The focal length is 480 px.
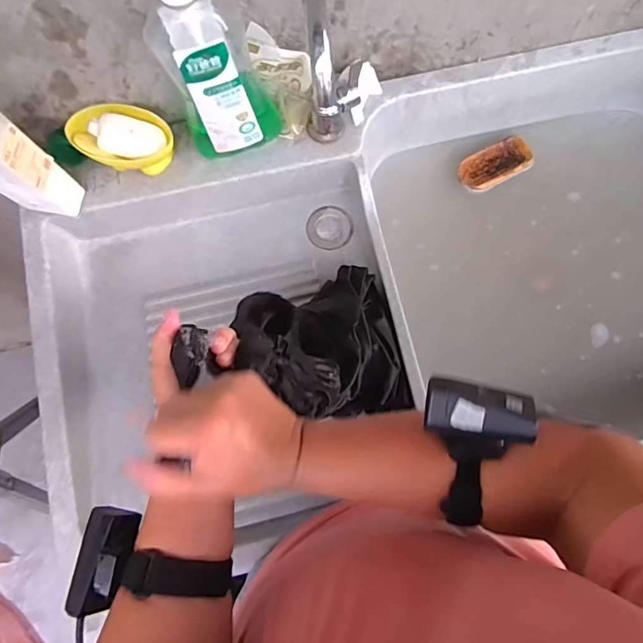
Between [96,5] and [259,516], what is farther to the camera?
[259,516]

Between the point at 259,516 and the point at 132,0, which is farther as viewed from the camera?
the point at 259,516

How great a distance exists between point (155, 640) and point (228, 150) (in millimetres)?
515

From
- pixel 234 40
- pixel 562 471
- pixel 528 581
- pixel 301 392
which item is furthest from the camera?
pixel 234 40

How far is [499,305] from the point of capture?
2.266ft

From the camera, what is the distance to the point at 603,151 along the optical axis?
681mm

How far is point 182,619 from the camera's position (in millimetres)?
320

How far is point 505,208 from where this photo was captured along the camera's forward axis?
0.715 metres

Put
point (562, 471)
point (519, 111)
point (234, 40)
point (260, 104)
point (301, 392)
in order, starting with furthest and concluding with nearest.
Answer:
point (519, 111) > point (260, 104) > point (234, 40) > point (301, 392) > point (562, 471)

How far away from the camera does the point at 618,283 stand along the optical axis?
671 millimetres

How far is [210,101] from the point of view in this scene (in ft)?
1.725

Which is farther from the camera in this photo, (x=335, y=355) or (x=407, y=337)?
(x=407, y=337)

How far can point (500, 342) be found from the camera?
0.680 m

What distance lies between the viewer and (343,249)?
0.682m

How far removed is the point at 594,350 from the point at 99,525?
24.64 inches

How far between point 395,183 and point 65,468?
577 millimetres

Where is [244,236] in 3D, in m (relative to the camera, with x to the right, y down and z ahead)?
(-0.105, -0.120, 0.696)

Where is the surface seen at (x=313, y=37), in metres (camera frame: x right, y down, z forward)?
(-0.004, -0.213, 0.363)

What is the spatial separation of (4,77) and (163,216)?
0.224m

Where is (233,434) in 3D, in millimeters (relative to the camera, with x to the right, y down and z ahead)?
(-54, 73, 318)

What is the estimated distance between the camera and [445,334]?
692 millimetres

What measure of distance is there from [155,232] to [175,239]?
0.030 meters

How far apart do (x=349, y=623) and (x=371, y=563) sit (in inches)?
1.62
